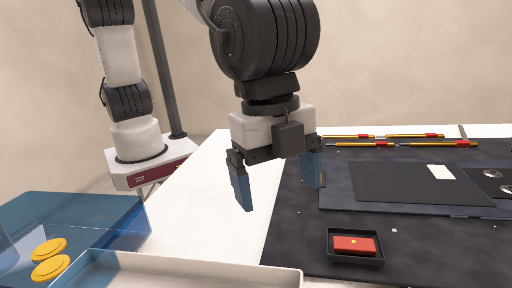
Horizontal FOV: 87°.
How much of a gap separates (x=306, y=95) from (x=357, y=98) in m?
0.52

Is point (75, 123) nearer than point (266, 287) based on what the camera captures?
No

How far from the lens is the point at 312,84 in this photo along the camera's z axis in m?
2.84

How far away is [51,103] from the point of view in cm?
205.5

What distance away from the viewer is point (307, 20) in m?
0.27

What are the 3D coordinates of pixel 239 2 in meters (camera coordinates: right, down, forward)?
(-0.015, -0.127, 0.241)

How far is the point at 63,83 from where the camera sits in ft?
7.06

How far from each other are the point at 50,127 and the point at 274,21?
239.5 cm

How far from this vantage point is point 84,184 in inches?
92.10

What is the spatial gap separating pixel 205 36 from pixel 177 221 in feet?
8.70

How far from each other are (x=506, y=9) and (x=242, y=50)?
3.10 m

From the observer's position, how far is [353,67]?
8.830 feet

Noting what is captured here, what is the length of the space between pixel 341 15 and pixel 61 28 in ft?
7.88

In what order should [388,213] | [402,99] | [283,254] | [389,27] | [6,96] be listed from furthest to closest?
1. [402,99]
2. [389,27]
3. [6,96]
4. [388,213]
5. [283,254]

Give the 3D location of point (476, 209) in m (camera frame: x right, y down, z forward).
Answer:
(0.432, 0.128, 0.527)

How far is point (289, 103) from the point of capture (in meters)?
0.29

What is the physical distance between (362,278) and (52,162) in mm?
2382

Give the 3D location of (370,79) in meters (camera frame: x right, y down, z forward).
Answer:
(1.151, -0.648, 2.702)

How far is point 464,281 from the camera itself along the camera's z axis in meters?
0.40

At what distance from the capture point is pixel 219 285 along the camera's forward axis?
430 mm

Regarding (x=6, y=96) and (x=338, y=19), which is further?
(x=338, y=19)

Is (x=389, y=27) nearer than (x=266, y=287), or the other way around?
(x=266, y=287)

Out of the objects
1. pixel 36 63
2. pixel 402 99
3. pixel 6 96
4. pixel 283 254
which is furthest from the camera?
pixel 402 99
